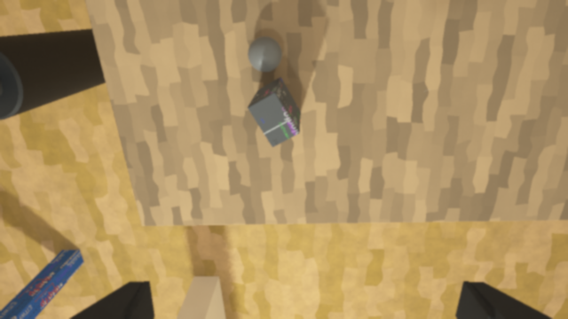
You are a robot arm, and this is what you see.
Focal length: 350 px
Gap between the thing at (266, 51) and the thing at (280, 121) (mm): 12 mm
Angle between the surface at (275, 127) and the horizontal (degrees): 0 degrees
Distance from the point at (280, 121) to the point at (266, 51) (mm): 74 mm
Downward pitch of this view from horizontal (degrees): 67 degrees
